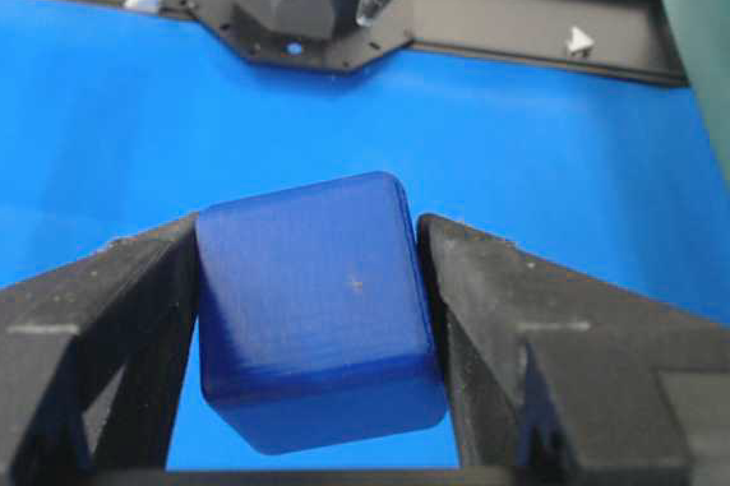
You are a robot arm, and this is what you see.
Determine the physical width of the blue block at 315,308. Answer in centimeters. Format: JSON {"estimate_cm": 3.6}
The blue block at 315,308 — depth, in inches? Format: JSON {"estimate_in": 5.1}
